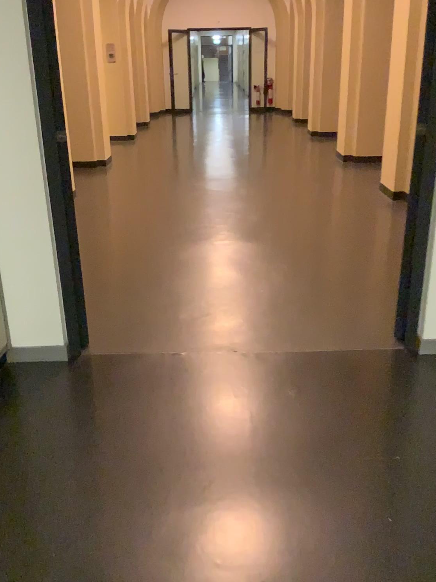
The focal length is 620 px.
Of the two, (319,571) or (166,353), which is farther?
(166,353)

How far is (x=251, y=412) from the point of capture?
266 cm

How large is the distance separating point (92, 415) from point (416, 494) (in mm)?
1339

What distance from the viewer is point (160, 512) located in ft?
6.79

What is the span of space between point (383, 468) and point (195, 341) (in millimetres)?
1358

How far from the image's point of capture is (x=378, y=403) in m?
2.70

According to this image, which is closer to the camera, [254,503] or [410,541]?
[410,541]

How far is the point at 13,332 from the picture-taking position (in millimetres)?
3106

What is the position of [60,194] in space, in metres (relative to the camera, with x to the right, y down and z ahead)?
(-0.73, -0.45, 2.91)

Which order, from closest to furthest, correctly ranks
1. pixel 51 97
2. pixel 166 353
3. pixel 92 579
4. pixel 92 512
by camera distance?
pixel 92 579
pixel 92 512
pixel 51 97
pixel 166 353

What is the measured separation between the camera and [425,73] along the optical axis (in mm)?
2810

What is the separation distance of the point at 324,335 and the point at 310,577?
1733 mm

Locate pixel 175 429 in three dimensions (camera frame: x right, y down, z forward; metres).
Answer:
(-0.18, 0.57, 2.53)

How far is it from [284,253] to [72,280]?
211cm

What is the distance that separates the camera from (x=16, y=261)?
2.98m

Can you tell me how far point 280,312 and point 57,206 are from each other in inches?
58.1

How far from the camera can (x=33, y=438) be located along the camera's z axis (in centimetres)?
249

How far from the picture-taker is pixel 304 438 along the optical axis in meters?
2.46

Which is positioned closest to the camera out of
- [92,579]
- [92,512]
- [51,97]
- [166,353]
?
[92,579]

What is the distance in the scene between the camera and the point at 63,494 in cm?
216

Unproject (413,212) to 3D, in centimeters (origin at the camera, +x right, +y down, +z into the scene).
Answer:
(97, -39, 309)

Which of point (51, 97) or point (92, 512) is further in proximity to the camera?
point (51, 97)

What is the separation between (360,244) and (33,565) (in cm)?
371
